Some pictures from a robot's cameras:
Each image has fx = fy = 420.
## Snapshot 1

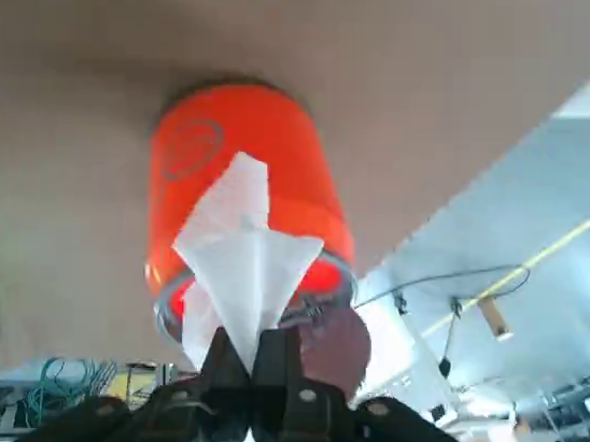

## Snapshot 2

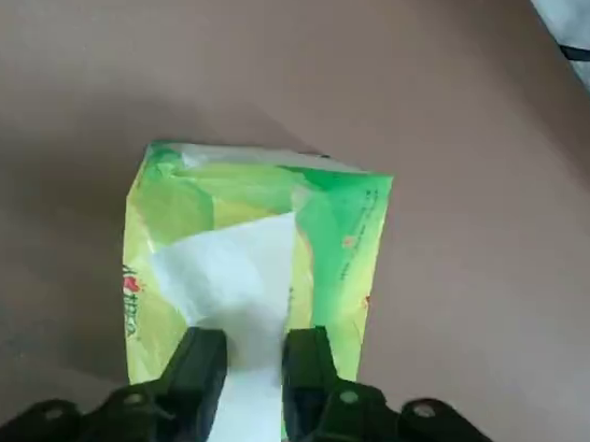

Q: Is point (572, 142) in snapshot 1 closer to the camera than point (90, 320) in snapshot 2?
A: No
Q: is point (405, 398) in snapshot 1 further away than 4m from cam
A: No
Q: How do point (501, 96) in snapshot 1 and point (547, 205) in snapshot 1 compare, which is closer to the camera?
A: Point (501, 96) in snapshot 1
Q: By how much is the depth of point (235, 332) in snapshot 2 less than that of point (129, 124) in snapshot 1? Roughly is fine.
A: 0.3m
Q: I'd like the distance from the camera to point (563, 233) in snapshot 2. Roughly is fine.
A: Approx. 0.3m
